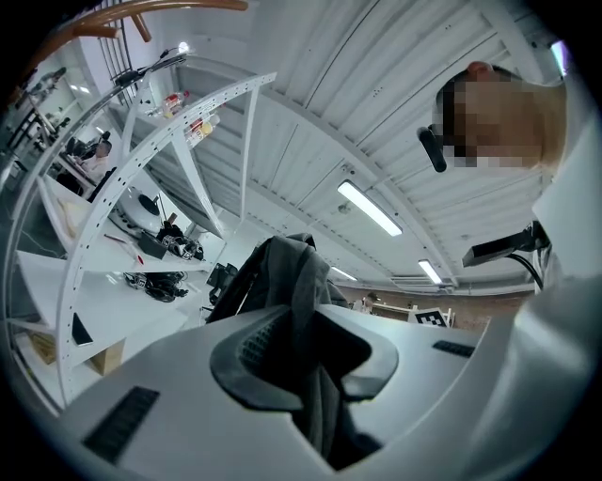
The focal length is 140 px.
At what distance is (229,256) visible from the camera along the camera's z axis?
402.1 centimetres

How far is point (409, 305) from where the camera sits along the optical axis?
3.440 metres

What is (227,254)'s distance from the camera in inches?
157.35
